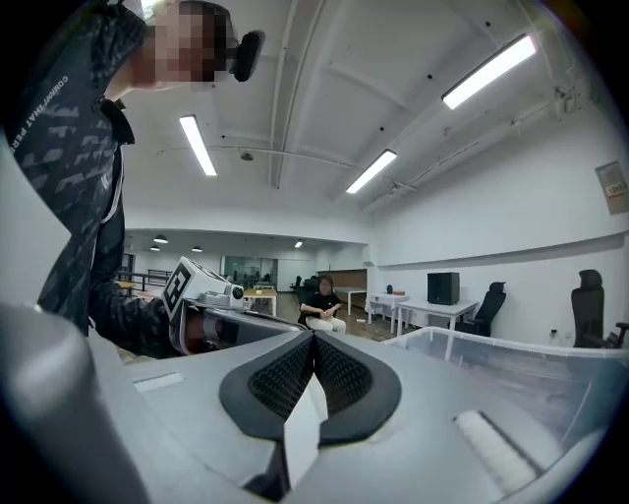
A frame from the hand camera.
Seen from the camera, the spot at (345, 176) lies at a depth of 3.1 m.
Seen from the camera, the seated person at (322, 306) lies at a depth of 2.0 m.
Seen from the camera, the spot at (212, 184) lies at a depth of 2.9 m.
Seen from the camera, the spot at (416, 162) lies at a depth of 2.2 m.
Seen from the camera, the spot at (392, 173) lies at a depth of 2.6 m.
